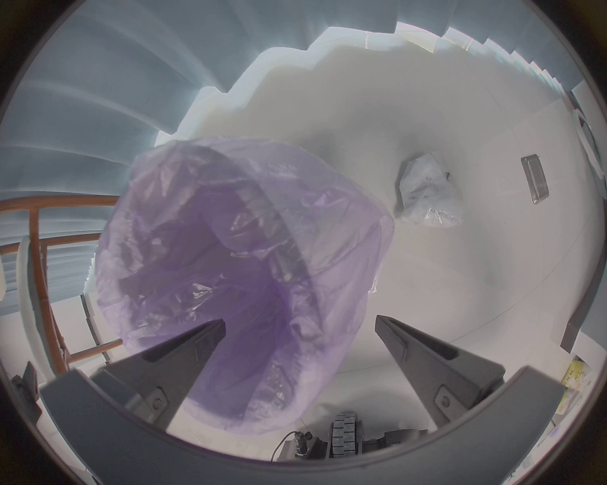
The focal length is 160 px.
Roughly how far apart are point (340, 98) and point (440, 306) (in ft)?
1.546

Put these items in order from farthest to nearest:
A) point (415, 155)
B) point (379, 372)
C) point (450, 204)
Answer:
point (379, 372) → point (415, 155) → point (450, 204)

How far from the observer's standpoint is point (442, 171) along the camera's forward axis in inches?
7.57

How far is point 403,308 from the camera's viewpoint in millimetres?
272

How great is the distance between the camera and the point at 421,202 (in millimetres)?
207

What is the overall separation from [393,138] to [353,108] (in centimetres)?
10.0

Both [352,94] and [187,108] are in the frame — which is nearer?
[352,94]

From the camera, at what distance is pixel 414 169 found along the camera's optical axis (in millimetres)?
219

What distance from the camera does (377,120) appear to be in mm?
256

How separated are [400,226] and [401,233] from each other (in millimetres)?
14

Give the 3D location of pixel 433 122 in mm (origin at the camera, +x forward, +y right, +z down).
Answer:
(225, 264, -244)

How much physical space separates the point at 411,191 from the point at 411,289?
0.178 m

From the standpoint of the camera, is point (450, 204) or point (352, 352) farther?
point (352, 352)

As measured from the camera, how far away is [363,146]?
269 millimetres

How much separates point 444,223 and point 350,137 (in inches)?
8.73

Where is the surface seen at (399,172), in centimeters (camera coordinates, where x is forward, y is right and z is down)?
(25.7, 17.5, -12.8)

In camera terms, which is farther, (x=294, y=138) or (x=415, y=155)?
(x=294, y=138)

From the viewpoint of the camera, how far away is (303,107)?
28.9 cm

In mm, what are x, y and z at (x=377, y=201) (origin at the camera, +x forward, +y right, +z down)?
(271, 132, -74)

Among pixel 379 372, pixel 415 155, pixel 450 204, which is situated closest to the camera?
pixel 450 204

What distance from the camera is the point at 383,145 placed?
25.9 centimetres

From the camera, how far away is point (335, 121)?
10.87 inches

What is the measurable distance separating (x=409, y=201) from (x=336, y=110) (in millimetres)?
231
